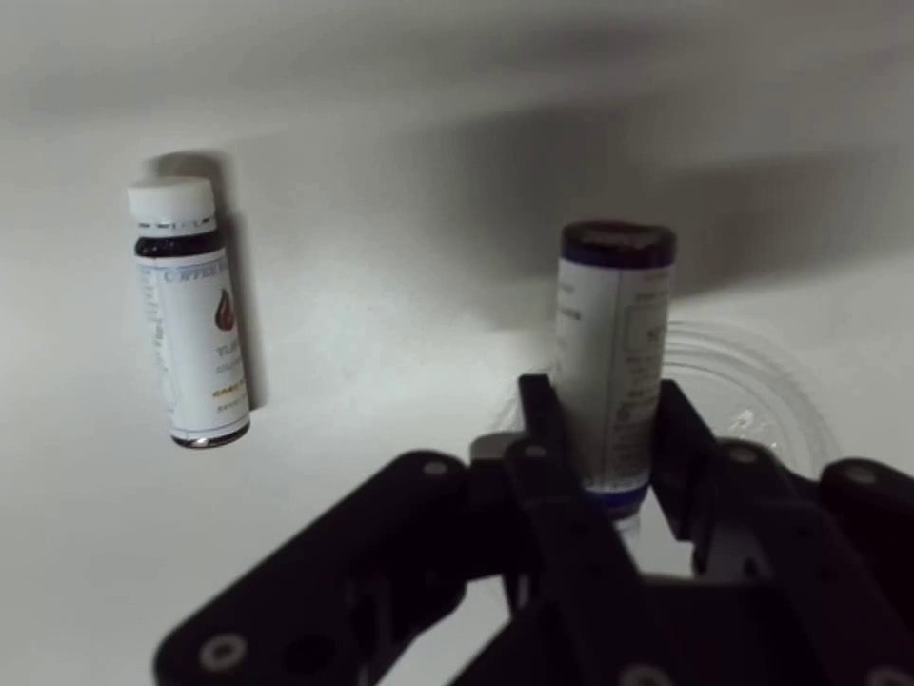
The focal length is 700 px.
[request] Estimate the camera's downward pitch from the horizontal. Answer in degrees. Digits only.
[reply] 69
